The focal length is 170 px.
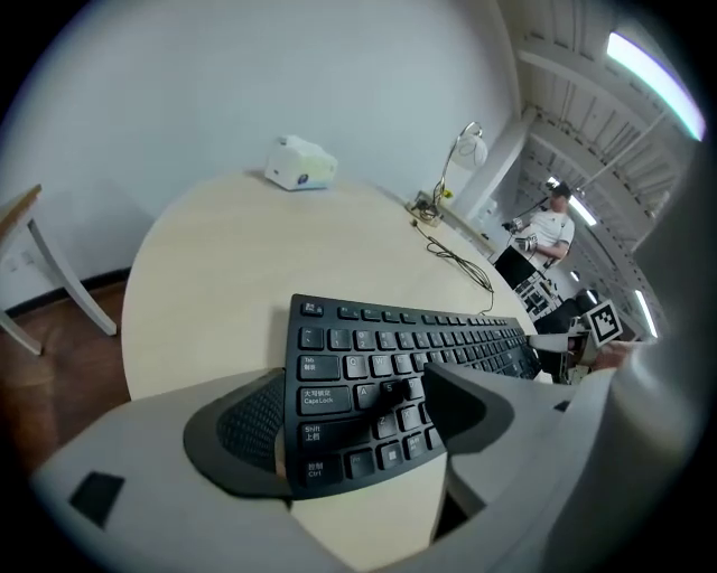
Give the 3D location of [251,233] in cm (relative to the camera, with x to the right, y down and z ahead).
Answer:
(-12.2, -6.0, 17.4)

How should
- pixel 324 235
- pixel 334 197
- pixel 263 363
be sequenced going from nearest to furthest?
pixel 263 363 → pixel 324 235 → pixel 334 197

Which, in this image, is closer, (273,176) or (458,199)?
(273,176)

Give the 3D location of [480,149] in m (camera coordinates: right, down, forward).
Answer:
(0.410, -0.451, 0.396)

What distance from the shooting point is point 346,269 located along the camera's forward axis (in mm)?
197

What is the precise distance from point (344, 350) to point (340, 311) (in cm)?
2.6

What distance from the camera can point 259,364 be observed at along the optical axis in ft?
0.311

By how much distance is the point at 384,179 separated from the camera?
1.278 m

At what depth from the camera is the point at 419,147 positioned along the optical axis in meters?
1.155

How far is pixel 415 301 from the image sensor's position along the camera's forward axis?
20.8 cm

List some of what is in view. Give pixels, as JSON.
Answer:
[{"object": "keyboard", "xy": [415, 335]}]

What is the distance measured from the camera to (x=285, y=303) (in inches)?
5.26

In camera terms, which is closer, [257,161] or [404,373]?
[404,373]

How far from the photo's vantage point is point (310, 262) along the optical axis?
0.593 feet

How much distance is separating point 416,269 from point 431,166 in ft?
5.853

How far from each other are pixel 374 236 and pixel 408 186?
5.186 feet

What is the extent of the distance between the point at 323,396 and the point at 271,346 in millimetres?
51

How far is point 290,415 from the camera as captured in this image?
0.071m
